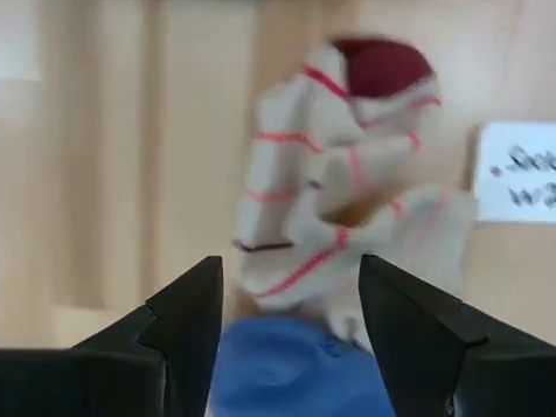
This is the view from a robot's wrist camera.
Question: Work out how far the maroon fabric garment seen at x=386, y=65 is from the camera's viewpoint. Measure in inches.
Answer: 4.8

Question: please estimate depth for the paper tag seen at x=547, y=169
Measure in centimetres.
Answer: 13.3

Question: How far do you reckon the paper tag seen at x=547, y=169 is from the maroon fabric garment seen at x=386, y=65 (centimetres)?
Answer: 7.0

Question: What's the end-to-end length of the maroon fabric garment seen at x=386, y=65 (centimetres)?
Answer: 2.9

